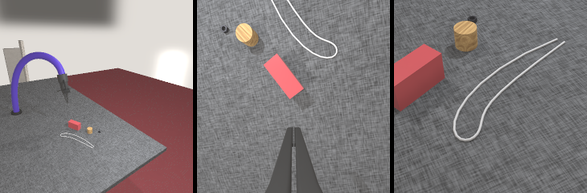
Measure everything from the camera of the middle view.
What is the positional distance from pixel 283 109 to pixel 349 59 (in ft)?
0.694

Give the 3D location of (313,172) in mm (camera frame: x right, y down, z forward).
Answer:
(12, 45, 69)

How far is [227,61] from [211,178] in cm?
37.9

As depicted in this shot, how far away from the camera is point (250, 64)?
309 mm

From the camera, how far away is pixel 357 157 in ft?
1.051

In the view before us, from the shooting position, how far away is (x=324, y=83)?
30.0 cm

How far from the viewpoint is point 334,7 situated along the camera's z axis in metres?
0.274

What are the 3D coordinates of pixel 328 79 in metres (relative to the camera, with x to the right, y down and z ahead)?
(0.089, -0.045, 0.298)

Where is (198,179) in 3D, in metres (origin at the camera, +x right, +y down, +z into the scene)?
(-0.315, 0.274, 0.377)

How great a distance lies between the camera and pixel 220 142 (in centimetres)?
35.1

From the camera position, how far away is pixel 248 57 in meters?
0.307

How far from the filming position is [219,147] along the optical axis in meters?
0.353

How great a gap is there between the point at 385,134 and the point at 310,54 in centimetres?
28.3

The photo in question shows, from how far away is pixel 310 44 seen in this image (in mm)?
290

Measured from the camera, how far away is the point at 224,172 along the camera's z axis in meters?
0.365

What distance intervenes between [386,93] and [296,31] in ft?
0.890
